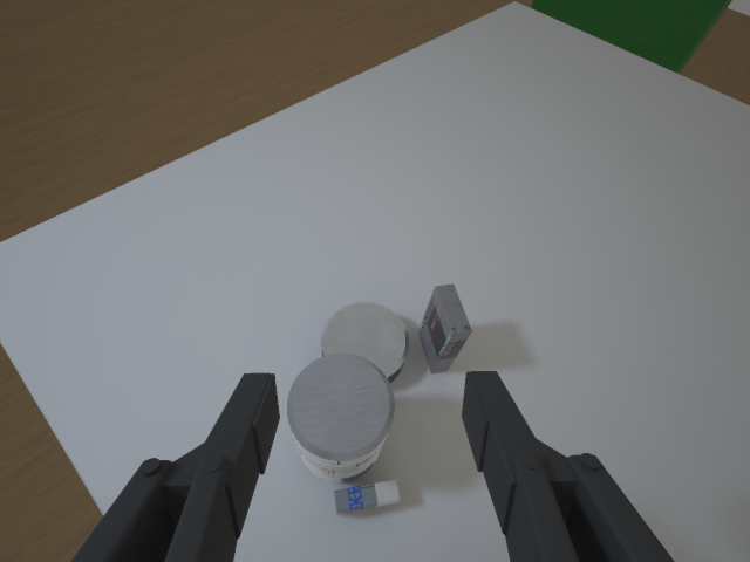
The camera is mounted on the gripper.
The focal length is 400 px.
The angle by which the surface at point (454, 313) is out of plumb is 90 deg.
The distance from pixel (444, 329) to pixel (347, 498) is 0.155 metres.
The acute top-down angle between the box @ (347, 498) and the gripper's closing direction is 10 deg.
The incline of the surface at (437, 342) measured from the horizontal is 90 deg.
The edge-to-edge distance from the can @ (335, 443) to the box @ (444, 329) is 0.071 metres.
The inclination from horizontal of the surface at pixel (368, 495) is 0 deg.
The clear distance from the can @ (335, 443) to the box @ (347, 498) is 0.007 metres.
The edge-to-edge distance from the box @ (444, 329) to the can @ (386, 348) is 0.019 metres.
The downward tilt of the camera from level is 56 deg.
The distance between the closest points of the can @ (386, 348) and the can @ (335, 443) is 0.007 metres.
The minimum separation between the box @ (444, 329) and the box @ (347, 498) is 0.107 metres.
